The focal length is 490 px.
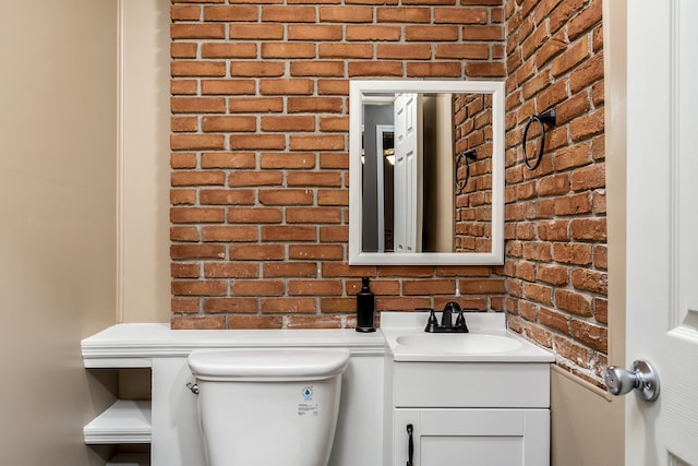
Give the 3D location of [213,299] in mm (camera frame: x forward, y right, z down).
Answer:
(1888, -519, 254)

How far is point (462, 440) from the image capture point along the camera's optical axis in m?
1.44

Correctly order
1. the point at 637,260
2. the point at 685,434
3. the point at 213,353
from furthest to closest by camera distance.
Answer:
1. the point at 213,353
2. the point at 637,260
3. the point at 685,434

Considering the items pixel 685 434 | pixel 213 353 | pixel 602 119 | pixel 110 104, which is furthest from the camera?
pixel 110 104

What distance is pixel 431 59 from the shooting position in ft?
6.28

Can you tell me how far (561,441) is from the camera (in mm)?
1387

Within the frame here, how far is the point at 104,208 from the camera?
185 cm

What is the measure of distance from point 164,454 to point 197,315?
0.49m

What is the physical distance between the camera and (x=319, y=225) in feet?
6.25

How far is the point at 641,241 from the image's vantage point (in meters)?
0.81

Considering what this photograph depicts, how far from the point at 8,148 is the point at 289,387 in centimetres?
100

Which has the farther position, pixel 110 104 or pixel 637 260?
pixel 110 104

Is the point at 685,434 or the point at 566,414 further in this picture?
the point at 566,414

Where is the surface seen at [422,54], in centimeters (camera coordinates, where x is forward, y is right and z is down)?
(191, 28, -69)

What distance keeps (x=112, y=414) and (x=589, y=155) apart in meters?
1.81

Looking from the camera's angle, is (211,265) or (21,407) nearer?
(21,407)

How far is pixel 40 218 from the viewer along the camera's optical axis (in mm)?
1437

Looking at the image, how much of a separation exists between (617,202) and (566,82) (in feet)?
1.43

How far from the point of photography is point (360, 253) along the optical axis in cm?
189

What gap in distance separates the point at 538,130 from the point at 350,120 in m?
0.68

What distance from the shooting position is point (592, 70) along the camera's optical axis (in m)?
1.24

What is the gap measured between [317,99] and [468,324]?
104 centimetres

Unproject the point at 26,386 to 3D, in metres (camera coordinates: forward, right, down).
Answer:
(1.35, -0.88, 0.42)
